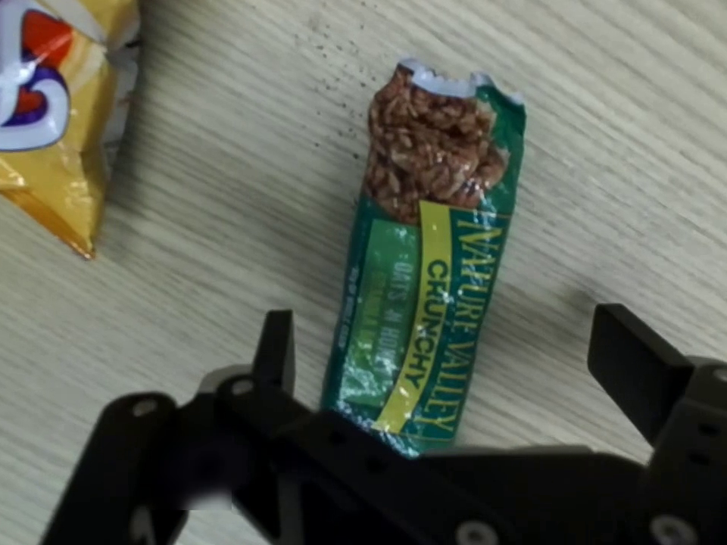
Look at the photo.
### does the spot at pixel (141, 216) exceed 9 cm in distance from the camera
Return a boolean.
true

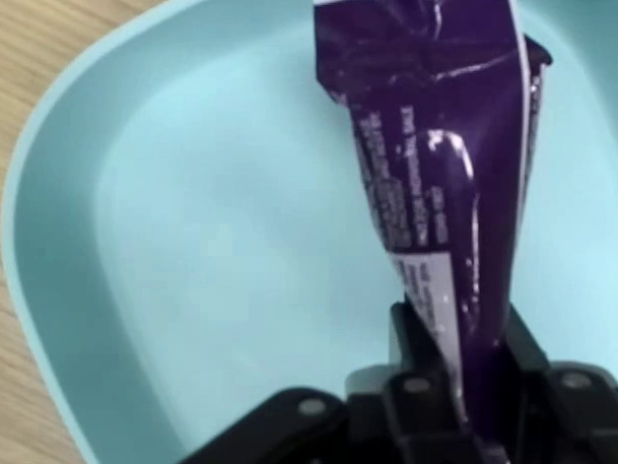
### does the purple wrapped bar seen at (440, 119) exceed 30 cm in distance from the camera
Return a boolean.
false

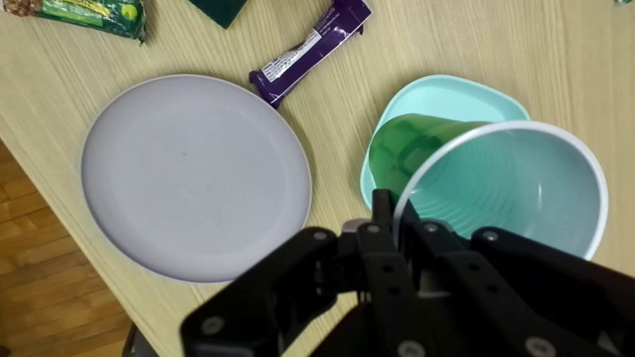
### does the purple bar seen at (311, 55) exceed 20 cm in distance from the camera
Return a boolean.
true

